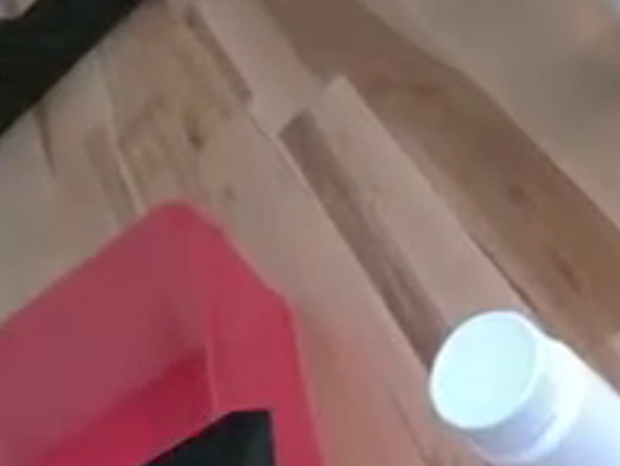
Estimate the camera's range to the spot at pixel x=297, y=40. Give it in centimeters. Approximately 56.6cm.
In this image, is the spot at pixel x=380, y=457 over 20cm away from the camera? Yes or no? Yes.
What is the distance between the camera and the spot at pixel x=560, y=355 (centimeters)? Roughly 28.3cm from the viewpoint.
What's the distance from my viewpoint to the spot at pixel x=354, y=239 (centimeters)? Somewhere near 45.2cm.
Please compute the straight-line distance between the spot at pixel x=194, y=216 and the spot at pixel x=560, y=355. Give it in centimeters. Roughly 18.4cm in a straight line.
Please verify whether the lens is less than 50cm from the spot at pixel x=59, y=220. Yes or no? No.
